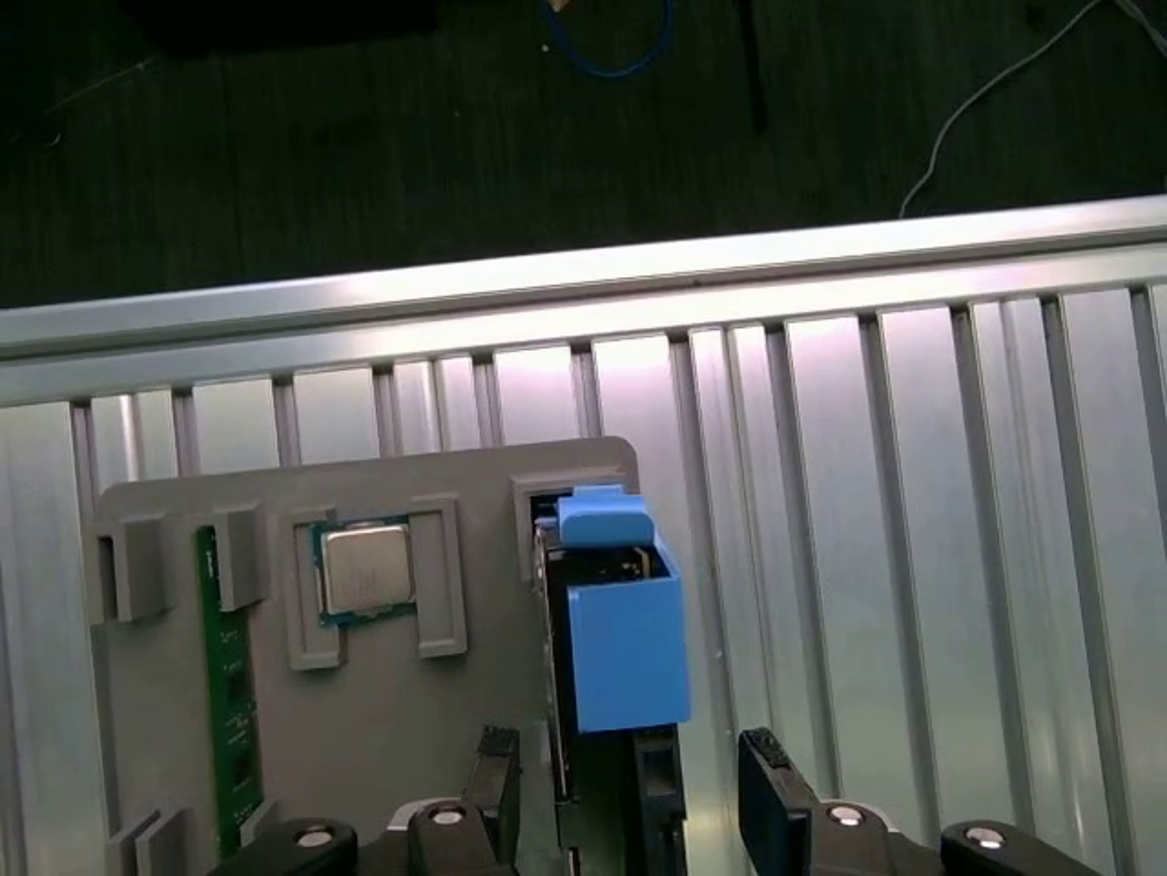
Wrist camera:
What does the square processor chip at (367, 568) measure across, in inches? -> 1.3 in
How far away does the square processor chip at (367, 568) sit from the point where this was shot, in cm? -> 26.6 cm
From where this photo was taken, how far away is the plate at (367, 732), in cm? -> 27.3 cm
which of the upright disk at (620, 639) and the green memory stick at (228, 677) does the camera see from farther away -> the green memory stick
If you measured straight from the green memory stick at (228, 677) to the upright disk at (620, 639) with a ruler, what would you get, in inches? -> 7.5 in
